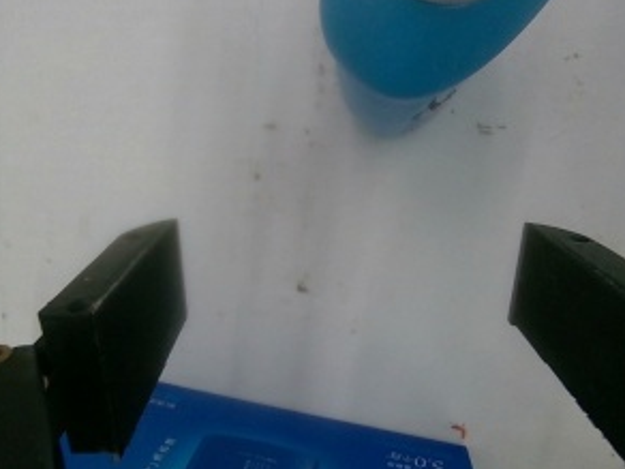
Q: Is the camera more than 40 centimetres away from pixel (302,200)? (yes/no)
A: no
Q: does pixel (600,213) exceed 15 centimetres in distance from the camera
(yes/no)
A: yes
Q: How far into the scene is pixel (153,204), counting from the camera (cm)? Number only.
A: 30.2
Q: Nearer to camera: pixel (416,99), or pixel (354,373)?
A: pixel (416,99)
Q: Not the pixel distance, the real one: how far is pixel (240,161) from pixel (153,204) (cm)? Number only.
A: 6.6
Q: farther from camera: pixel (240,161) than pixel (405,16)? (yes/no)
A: yes
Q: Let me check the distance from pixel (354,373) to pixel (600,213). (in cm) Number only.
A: 17.4
